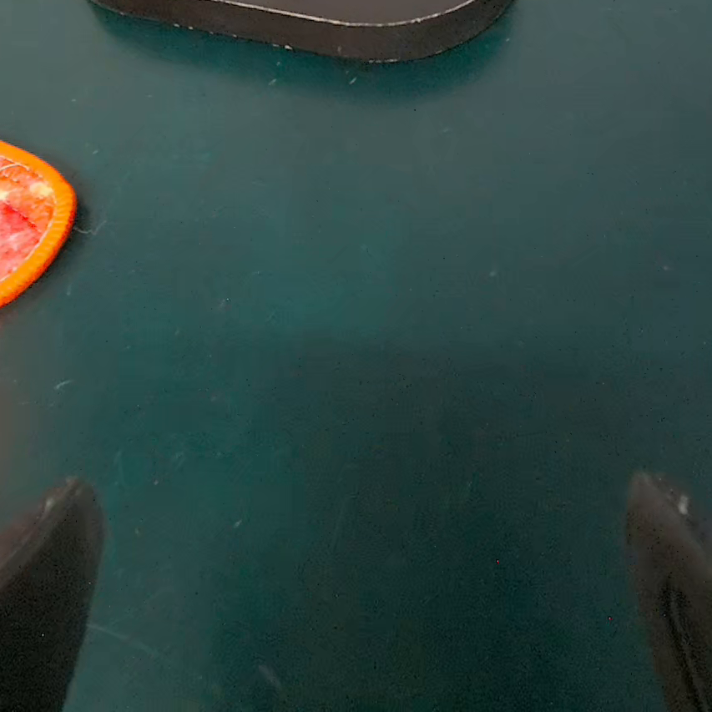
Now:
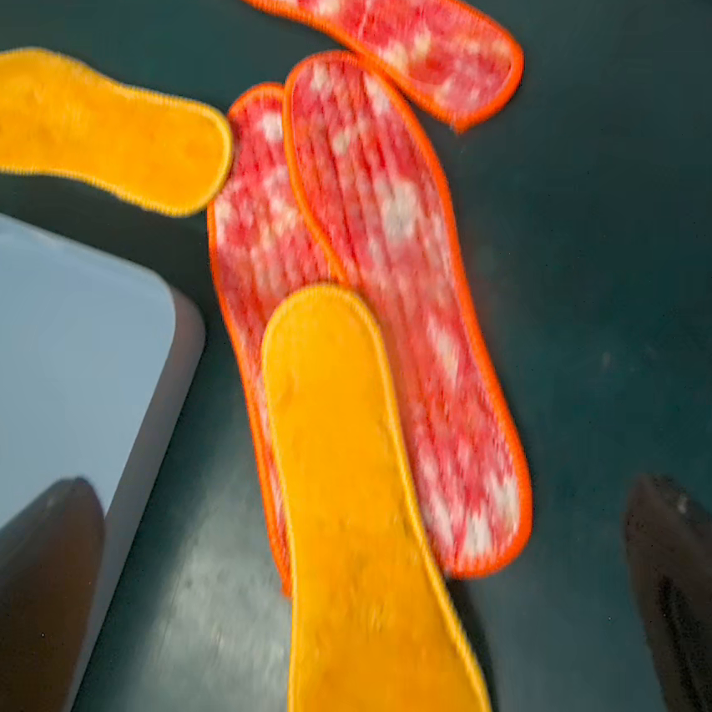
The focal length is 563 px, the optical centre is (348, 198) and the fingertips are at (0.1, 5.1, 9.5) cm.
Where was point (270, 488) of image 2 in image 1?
out of view
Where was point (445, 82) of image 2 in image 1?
out of view
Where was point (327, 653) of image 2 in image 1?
out of view
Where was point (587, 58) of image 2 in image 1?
[171, 185]
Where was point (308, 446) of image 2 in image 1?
out of view
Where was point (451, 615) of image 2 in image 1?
out of view
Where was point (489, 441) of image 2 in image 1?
out of view
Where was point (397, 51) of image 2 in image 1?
out of view
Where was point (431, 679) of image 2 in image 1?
out of view
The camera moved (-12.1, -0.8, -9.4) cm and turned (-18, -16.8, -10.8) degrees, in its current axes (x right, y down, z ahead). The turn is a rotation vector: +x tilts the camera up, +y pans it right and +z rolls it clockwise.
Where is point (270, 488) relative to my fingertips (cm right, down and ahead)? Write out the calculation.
Same point in image 1: out of view, so can't triangulate
Estimated depth ~ 25.4 cm
Right of the camera ~ -3.5 cm
Down from the camera ~ 12.2 cm
Offset = (right, down, depth) - fingertips = (-3.5, 12.2, 25.4) - (0.1, 5.1, 9.5) = (-3.6, 7.1, 15.9) cm
Is that point where the fingertips would close? no
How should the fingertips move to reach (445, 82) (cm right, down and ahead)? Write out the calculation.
Same point in image 1: out of view, so can't triangulate
Estimated depth ~ 30.4 cm
Right of the camera ~ 5.2 cm
Down from the camera ~ -5.8 cm
Offset = (right, down, depth) - fingertips = (5.2, -5.8, 30.4) - (0.1, 5.1, 9.5) = (5.1, -10.9, 20.9) cm
Is that point where the fingertips would close? no
